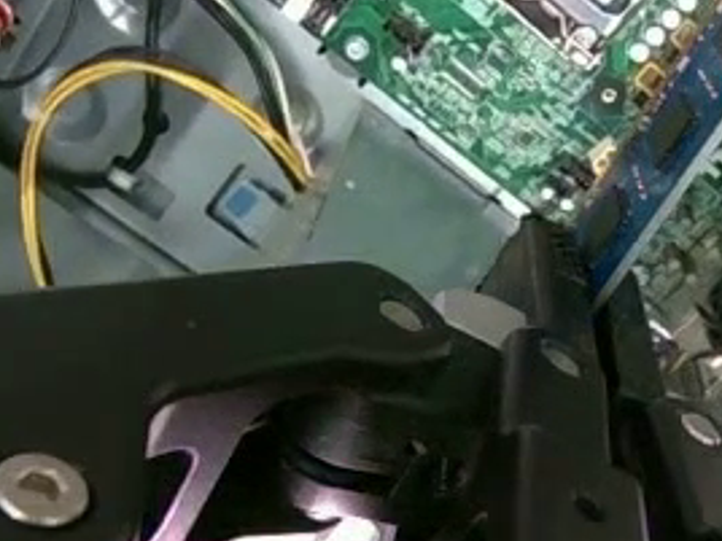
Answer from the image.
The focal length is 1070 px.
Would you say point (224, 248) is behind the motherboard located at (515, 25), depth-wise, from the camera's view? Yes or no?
yes
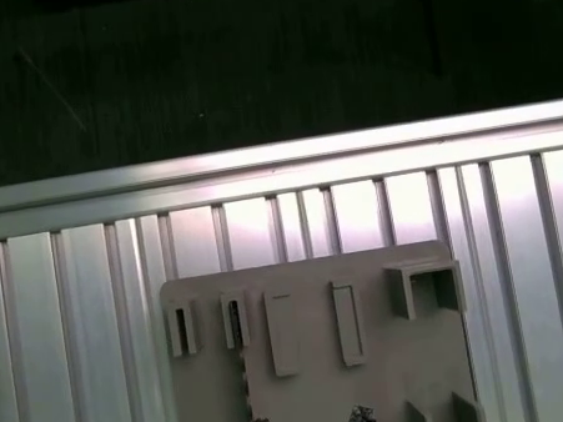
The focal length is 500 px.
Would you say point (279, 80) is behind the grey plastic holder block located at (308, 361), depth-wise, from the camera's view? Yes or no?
yes
